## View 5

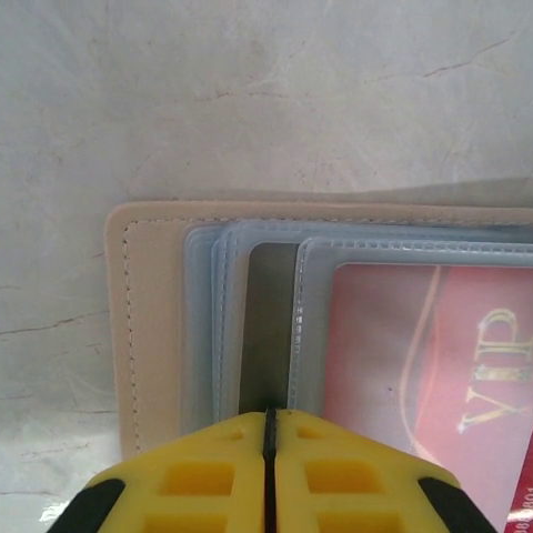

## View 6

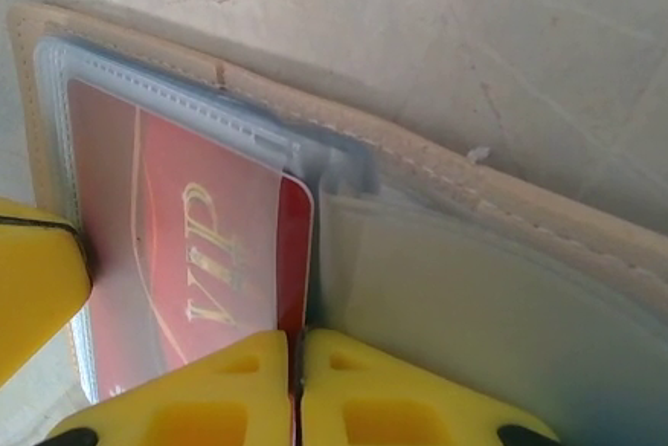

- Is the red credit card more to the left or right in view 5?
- Right
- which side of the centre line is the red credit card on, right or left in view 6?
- Left
